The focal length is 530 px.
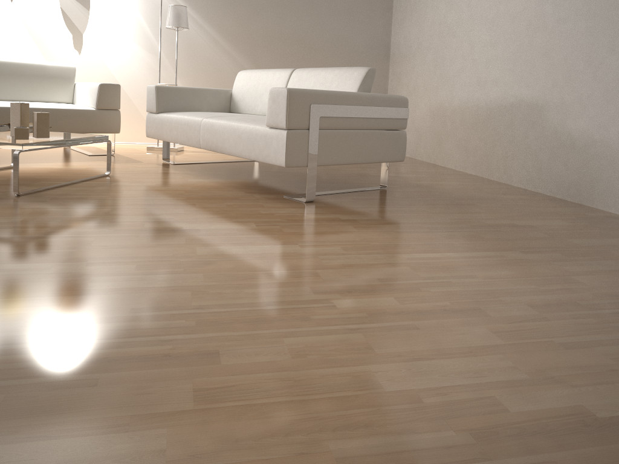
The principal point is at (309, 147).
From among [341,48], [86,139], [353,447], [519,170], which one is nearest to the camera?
[353,447]

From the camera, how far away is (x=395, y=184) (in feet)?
11.4

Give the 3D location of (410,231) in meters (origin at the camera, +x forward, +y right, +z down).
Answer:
(2.20, 0.42, 0.35)

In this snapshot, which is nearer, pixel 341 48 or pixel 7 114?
pixel 7 114

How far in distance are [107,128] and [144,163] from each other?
500mm

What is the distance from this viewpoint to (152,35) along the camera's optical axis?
17.3 ft

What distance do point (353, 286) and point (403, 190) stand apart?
181 centimetres

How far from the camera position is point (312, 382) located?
0.99 meters

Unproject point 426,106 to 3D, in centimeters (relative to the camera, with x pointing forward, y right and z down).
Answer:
(500, 111, -38)

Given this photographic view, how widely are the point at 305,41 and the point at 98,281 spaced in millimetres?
4487

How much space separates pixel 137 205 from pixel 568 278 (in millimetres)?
1792

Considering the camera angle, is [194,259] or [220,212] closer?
[194,259]

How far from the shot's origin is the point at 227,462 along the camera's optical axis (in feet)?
2.50

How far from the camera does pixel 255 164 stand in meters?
4.18

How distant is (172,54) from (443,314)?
15.0 feet

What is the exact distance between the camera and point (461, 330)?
49.1 inches

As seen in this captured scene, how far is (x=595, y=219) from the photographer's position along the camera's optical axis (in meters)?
2.64

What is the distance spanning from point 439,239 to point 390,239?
20 cm

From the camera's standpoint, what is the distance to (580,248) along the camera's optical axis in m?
2.06

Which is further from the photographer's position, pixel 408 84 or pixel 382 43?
pixel 382 43

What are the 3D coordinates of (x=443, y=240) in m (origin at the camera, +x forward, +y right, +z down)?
(2.09, 0.53, 0.37)

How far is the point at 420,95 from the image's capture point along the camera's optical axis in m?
5.13

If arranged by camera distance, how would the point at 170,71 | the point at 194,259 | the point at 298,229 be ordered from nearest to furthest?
the point at 194,259 < the point at 298,229 < the point at 170,71
